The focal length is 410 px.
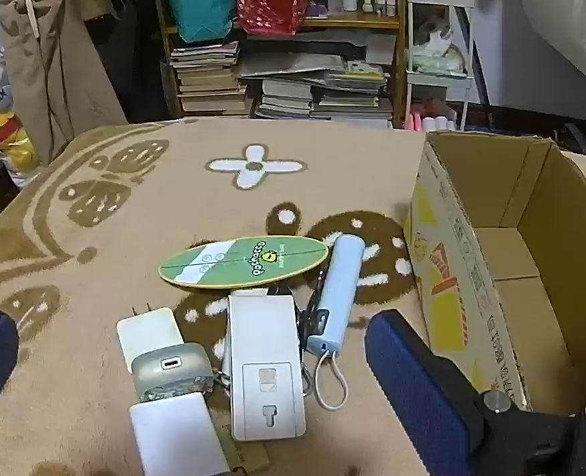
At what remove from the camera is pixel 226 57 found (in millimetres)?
1072

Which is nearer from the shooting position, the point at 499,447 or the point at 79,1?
the point at 499,447

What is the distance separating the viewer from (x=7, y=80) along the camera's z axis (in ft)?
3.046

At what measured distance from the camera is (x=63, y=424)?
0.251 meters

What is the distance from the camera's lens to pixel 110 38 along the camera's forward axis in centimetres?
107.7

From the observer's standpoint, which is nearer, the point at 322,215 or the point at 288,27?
the point at 322,215

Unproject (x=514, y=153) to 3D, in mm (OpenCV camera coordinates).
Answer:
(208, -68, 336)

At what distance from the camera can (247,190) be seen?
45.5 centimetres

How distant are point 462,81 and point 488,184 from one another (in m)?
0.843

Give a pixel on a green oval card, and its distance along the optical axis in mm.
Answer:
(243, 263), 346 mm

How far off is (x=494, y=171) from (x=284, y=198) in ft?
0.722

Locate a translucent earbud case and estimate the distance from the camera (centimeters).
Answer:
(168, 371), 24.5 centimeters

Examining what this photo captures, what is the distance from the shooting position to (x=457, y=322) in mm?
262

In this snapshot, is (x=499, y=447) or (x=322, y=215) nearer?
(x=499, y=447)

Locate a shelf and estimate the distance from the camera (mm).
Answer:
(357, 23), 1023 mm

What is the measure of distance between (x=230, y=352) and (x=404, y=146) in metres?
0.376

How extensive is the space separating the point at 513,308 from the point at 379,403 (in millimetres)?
156

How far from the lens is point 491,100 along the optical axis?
1.380 m

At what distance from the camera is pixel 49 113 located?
100.9 centimetres

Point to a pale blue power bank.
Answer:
[337, 293]

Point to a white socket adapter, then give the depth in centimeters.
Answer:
[263,367], 27.8 centimeters

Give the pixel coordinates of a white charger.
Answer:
[178,444]

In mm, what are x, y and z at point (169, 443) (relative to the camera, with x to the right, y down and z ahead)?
(-70, 133, 233)
